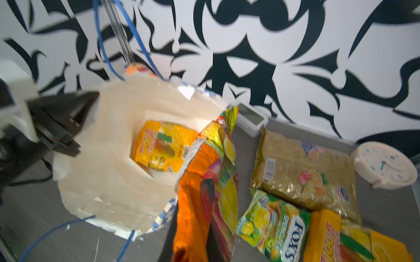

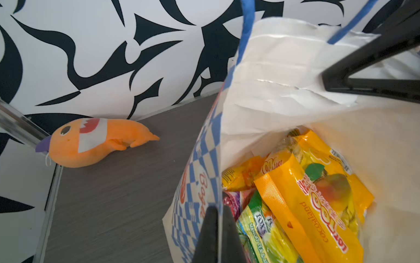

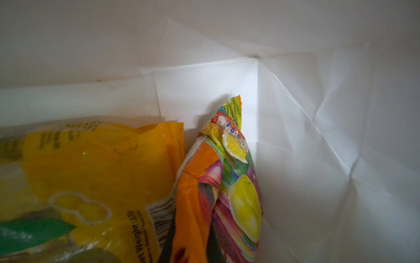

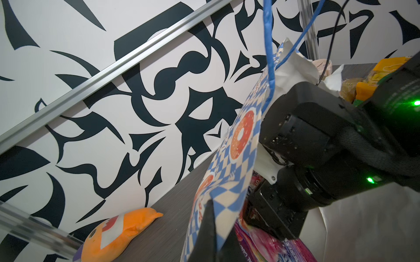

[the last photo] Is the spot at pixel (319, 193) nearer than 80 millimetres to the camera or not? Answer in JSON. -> {"estimate": false}
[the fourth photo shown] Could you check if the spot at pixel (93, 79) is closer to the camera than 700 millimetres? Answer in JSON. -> {"estimate": true}
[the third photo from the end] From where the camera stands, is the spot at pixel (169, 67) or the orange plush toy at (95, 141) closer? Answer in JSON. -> {"estimate": "orange plush toy at (95, 141)"}
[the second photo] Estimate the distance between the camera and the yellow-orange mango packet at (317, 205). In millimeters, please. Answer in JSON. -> {"estimate_mm": 223}
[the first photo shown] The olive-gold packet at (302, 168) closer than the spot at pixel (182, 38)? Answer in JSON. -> {"estimate": true}
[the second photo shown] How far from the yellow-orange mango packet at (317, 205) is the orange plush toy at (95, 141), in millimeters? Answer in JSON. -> {"estimate_mm": 432}
